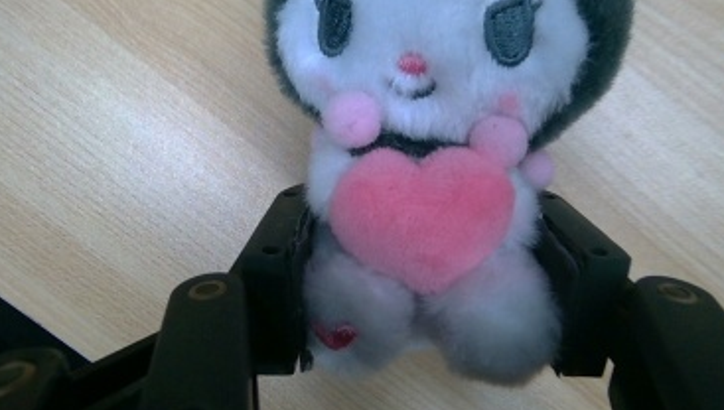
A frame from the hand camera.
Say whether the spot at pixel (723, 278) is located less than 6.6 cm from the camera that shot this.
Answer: no
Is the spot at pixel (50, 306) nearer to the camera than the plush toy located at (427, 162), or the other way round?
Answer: plush toy located at (427, 162)
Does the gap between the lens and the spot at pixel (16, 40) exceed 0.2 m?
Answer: no
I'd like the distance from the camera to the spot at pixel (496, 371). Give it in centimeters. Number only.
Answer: 7.6
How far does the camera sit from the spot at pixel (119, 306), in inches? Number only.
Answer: 5.7
